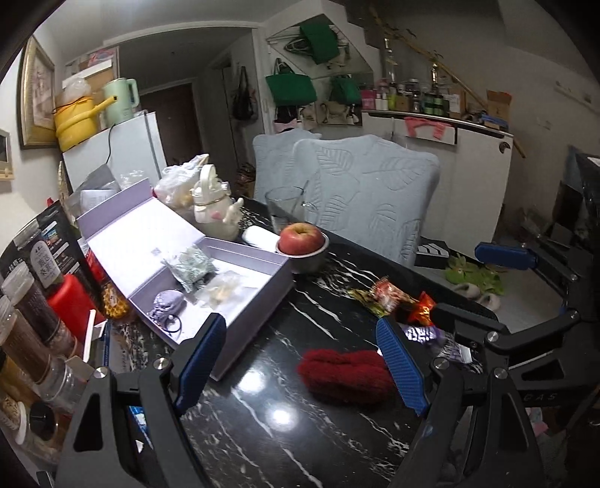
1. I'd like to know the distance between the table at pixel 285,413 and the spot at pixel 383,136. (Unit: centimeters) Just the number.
179
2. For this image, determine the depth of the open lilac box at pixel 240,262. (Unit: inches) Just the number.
18
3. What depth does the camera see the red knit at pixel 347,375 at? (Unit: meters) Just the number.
0.20
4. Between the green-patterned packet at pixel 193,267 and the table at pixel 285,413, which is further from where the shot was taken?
green-patterned packet
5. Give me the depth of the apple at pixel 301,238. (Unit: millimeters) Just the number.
387
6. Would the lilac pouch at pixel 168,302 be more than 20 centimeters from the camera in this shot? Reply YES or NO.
YES
